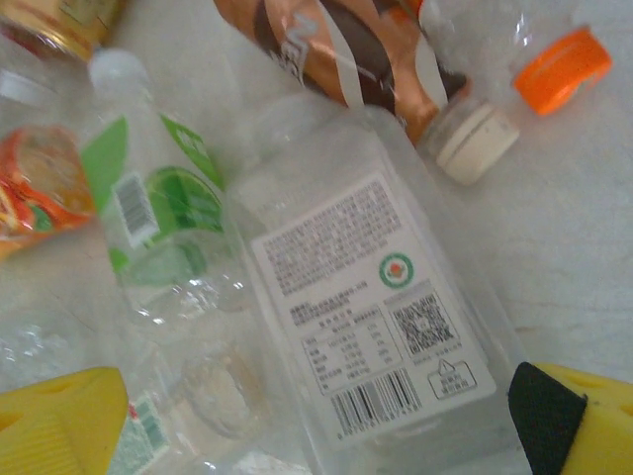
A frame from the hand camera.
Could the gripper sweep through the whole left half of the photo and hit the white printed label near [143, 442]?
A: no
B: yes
B
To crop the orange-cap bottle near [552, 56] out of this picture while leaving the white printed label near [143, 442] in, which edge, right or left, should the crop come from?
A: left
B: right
B
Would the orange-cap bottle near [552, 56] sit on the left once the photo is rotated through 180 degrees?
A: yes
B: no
A
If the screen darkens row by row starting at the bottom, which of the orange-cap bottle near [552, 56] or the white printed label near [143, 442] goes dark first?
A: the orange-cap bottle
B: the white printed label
B
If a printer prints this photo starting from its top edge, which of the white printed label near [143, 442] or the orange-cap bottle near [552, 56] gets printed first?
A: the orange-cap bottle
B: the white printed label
A
